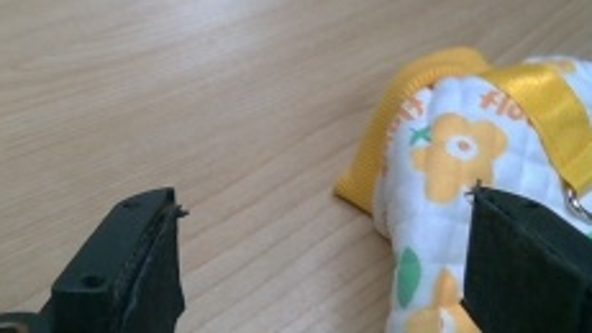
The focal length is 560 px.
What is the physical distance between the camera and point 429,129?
6.50 inches

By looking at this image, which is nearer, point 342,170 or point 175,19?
point 342,170

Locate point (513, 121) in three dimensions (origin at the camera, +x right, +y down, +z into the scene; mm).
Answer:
(64, -13, 169)

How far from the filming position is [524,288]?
8.5 centimetres

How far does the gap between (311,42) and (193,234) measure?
11.8cm

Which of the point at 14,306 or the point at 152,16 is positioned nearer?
the point at 14,306

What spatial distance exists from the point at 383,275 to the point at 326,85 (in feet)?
0.31

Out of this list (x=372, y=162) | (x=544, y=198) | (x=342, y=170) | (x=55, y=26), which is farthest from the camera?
(x=55, y=26)

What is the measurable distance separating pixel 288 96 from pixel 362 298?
0.318 ft

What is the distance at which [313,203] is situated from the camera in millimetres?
210

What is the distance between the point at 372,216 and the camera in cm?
19.7

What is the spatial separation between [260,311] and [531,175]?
0.09 m

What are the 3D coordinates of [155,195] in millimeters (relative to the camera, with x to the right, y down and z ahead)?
(-25, 5, 96)

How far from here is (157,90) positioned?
23.5 centimetres

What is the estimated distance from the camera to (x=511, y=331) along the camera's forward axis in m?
0.09

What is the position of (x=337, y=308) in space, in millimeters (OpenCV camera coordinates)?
(14, 48, 185)

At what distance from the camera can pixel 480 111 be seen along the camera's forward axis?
0.17m

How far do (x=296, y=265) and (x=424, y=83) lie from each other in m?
0.07

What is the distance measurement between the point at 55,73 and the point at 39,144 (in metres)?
0.04

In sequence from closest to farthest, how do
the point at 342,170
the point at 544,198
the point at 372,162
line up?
the point at 544,198 → the point at 372,162 → the point at 342,170

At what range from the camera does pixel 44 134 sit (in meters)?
0.21

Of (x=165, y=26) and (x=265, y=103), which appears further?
(x=165, y=26)

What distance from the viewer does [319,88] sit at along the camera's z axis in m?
0.25
